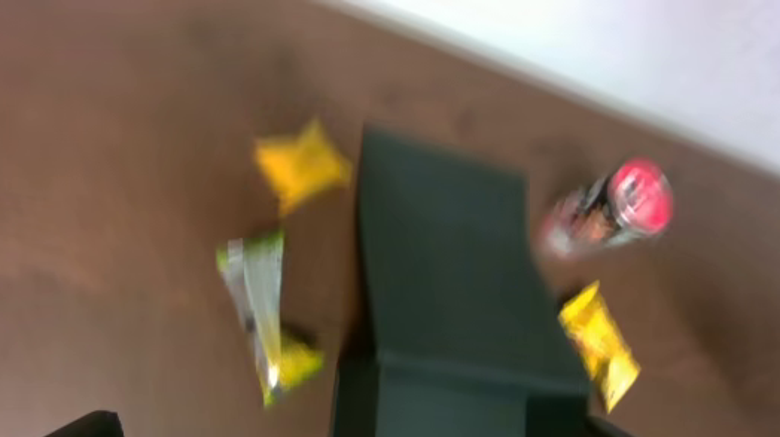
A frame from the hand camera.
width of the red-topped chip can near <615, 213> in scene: 66mm
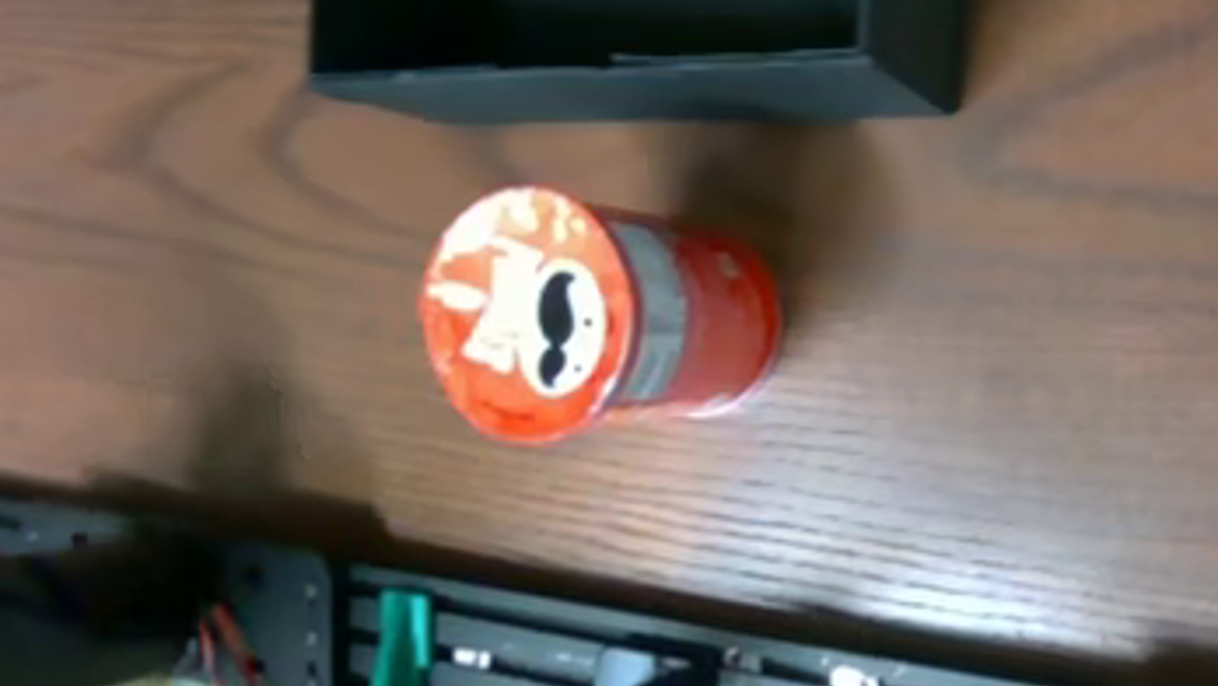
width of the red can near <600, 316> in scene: 58mm
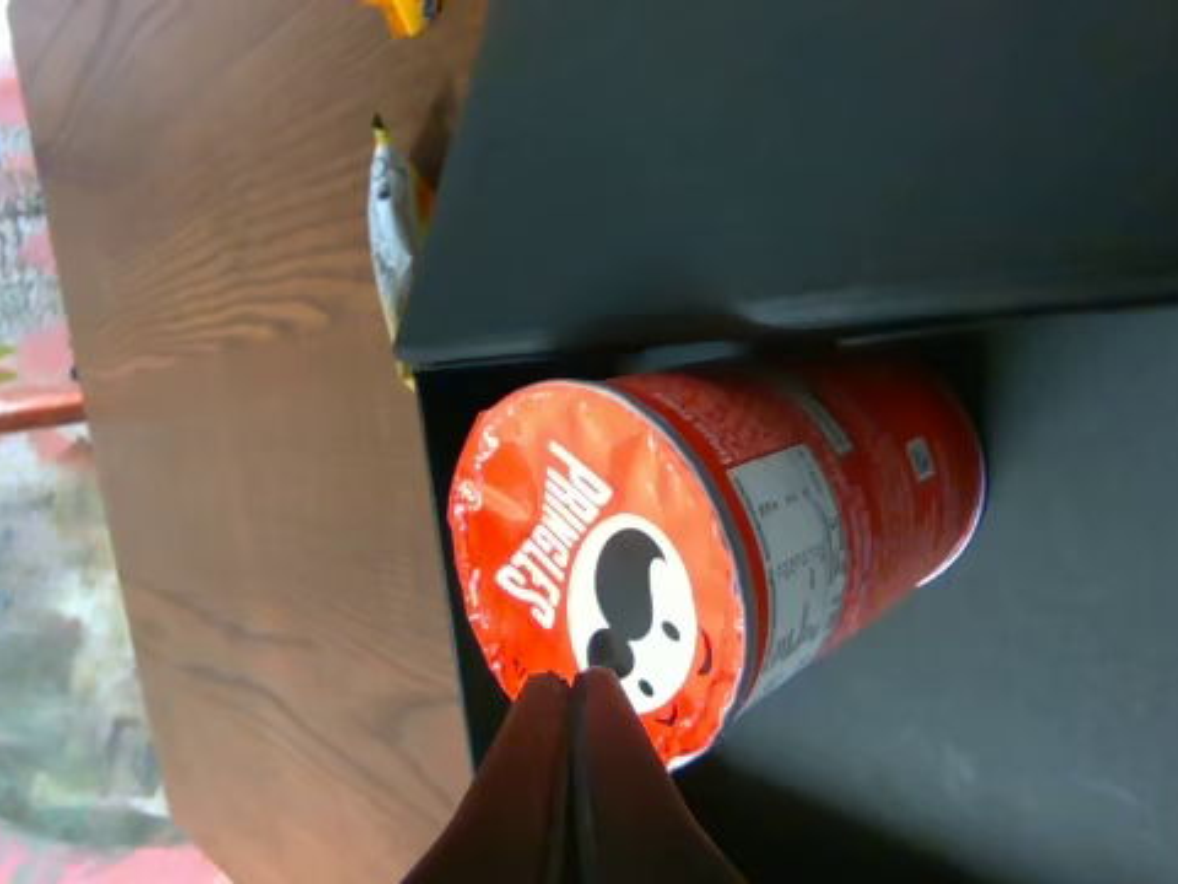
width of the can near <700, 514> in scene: 57mm
